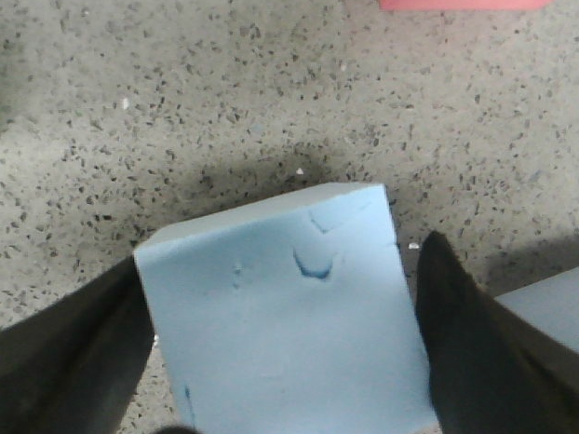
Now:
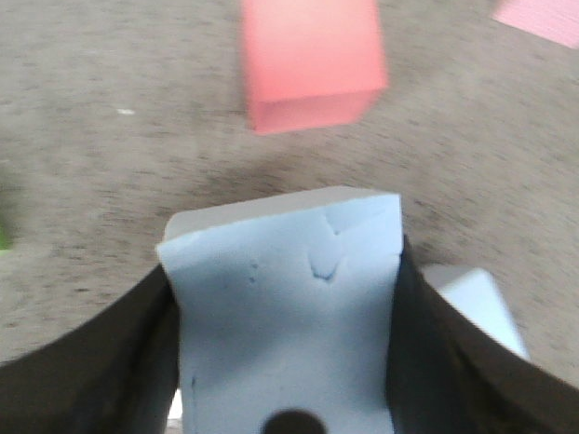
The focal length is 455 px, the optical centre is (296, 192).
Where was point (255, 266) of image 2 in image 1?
moved
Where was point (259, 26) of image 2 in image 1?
out of view
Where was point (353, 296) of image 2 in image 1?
moved
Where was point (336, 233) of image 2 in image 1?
moved
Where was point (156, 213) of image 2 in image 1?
[221, 115]
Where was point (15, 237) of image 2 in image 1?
[2, 123]
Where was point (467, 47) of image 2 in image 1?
out of view
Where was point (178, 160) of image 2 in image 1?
[261, 35]
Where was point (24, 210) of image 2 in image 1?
[19, 81]
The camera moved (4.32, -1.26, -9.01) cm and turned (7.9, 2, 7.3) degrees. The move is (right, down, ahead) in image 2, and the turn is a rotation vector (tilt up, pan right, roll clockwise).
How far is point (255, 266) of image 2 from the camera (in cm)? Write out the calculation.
In image 1: it moved, so can't triangulate
Depth ≈ 10.2 cm
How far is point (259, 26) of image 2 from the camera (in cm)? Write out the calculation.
In image 1: out of view, so can't triangulate
Depth ≈ 21.2 cm
